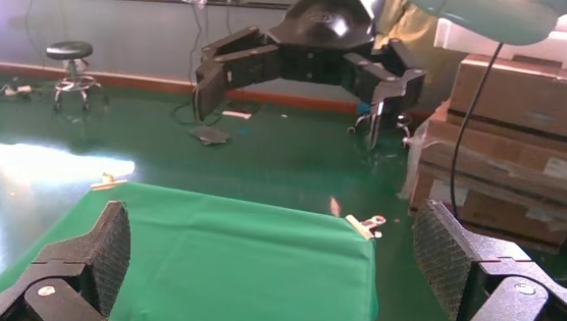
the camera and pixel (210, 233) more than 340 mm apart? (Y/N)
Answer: Y.
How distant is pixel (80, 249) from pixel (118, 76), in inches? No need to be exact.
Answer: Approx. 151 in.
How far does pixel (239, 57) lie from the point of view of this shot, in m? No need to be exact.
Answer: Approx. 0.33 m.
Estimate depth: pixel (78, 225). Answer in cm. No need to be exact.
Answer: Approx. 78 cm.
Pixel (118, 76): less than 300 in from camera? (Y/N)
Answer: Y.
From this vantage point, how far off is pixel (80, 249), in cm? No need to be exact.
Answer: Approx. 12 cm.
